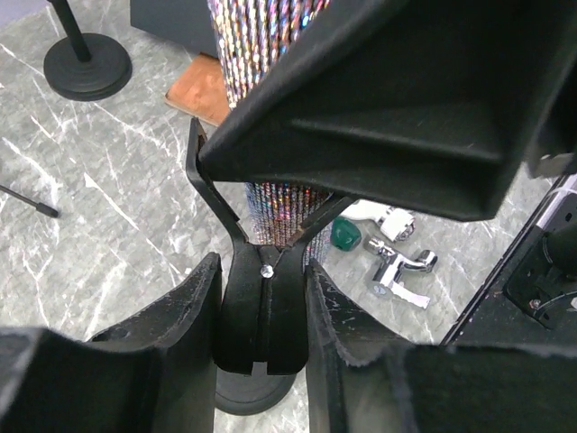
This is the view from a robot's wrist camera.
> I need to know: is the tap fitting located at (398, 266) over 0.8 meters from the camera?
nope
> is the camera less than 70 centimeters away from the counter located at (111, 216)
yep
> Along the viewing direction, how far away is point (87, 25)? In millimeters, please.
Approximately 558 millimeters.
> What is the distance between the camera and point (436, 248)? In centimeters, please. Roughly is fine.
It's roughly 48 centimeters from the lens.
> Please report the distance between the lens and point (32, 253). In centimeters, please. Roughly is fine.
Point (32, 253) sits about 41 centimeters away.
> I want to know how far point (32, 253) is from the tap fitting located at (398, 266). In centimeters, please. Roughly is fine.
Around 40 centimeters, point to point.
